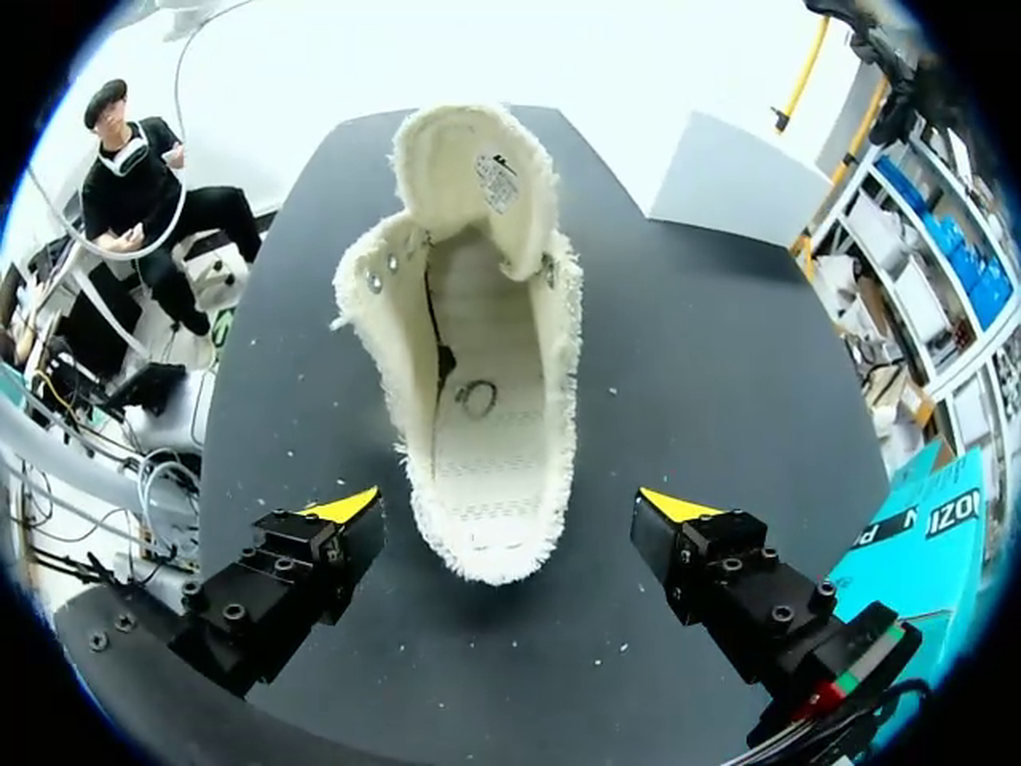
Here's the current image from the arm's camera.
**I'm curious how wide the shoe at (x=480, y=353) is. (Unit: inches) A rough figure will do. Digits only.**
3

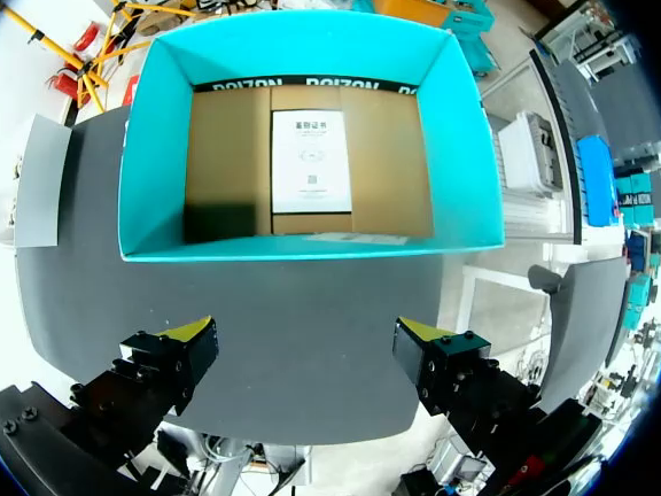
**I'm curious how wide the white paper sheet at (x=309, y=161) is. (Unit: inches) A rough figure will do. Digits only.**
4

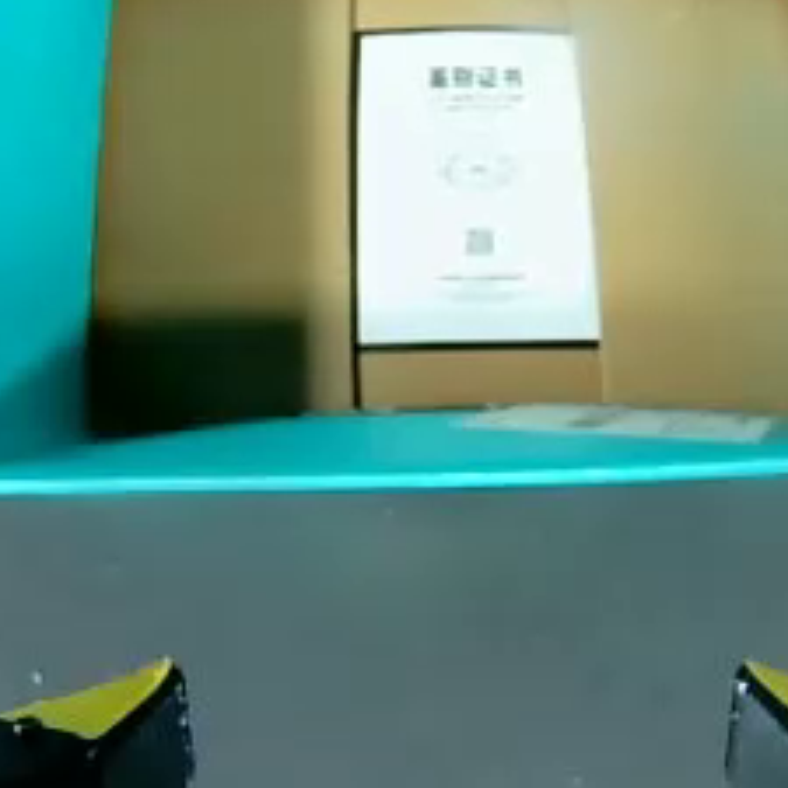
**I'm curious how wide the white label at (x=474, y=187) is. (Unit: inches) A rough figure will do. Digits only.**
4

